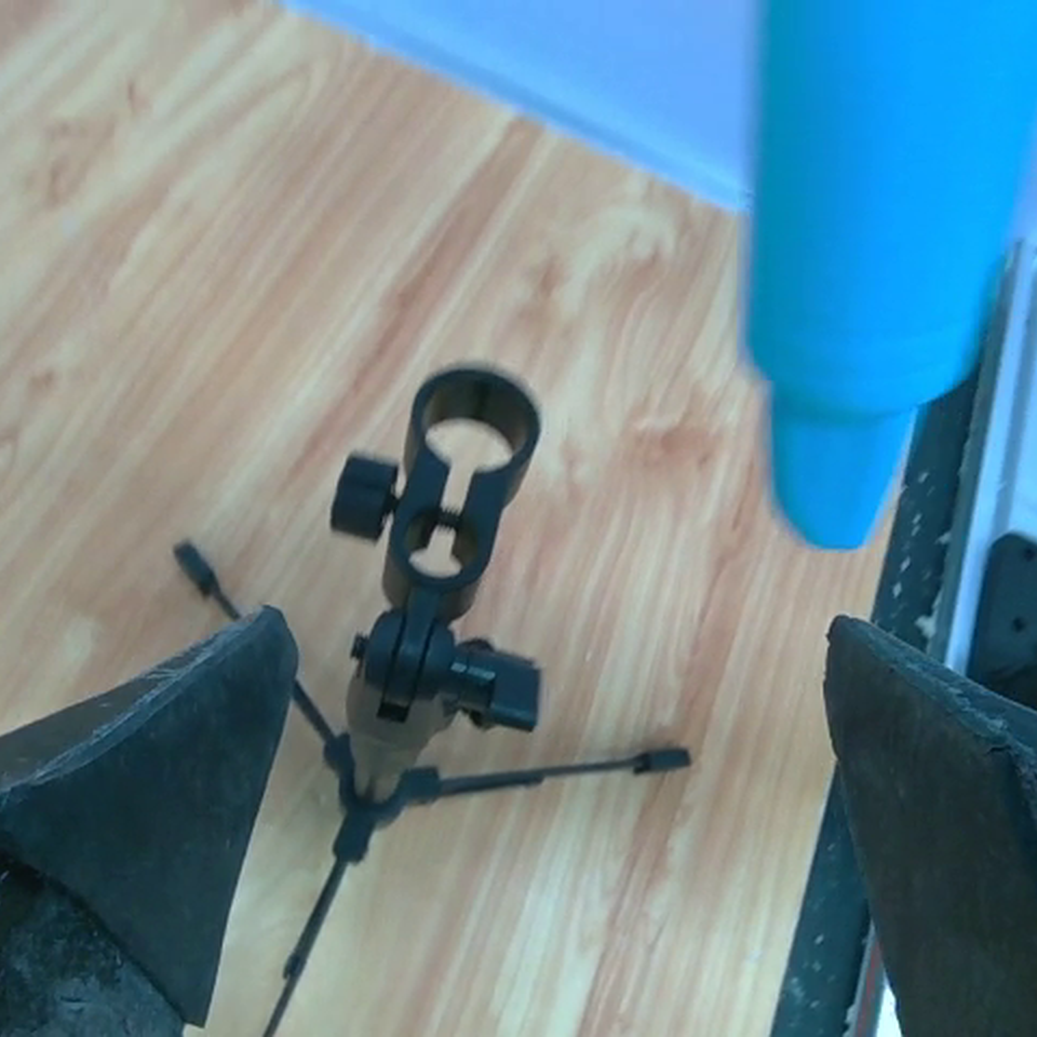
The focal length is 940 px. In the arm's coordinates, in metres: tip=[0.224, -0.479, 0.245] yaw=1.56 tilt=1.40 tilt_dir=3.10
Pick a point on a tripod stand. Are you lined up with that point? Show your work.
Tripod stand: pixel (428, 679)
Going straight down, the gripper lands at: (522, 703)
Error right in the image ≈ -0.018 m
Error up in the image ≈ 0.003 m
Image right, in the arm's axes = (cos(yaw), sin(yaw)) = (cos(1.56), sin(1.56)) = (0.011, 1.000)
Image up, in the arm's axes = (-sin(yaw), cos(yaw)) = (-1.000, 0.011)
Move = error right × image right + error up × image up = -0.018 × (0.011, 1.000) + 0.003 × (-1.000, 0.011) = (-0.003, -0.018) m
New position = tip + move = (0.224, -0.479) + (-0.003, -0.018) = (0.221, -0.497) m
Length of the move = √((-0.003)² + (-0.018)²) = 0.018 m
Lined up (within 0.02 m)? 0.018 < 0.02, so yes
